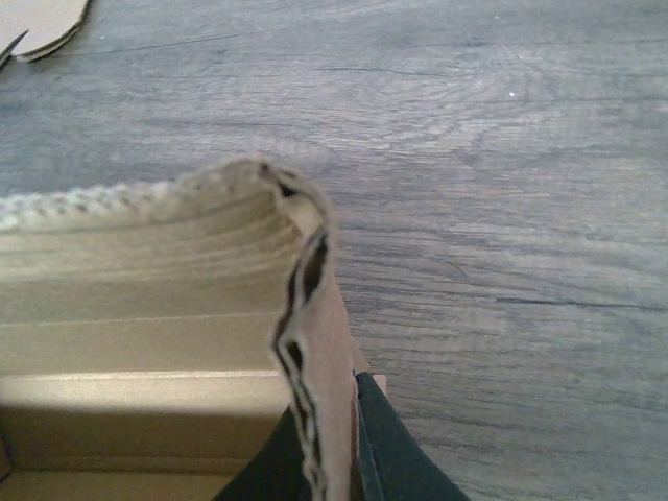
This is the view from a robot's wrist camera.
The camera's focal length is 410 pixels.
Input: Roughly how far is the surface at (x=100, y=56) from the surface at (x=50, y=136) in the actual scene? Use cm. Digits only.
Output: 7.5
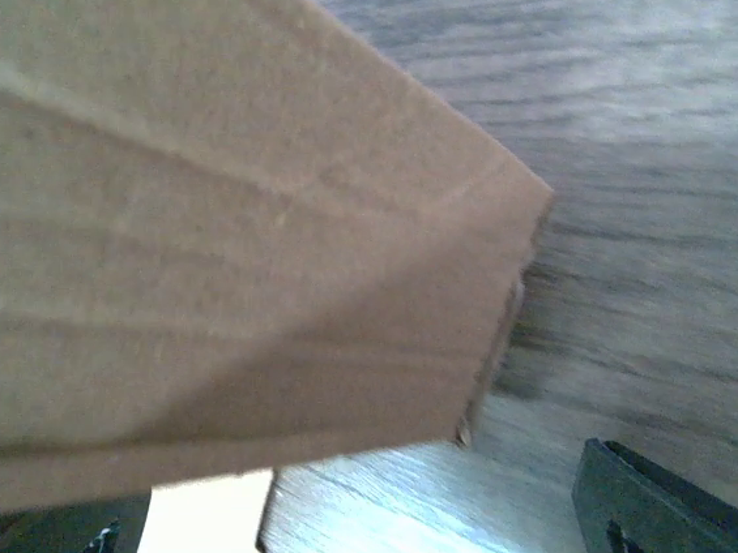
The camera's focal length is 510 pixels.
Input: Roughly how far is the surface at (x=682, y=502) from the surface at (x=665, y=399) in the actual scene? Use cm. Digits only.
Output: 2.9
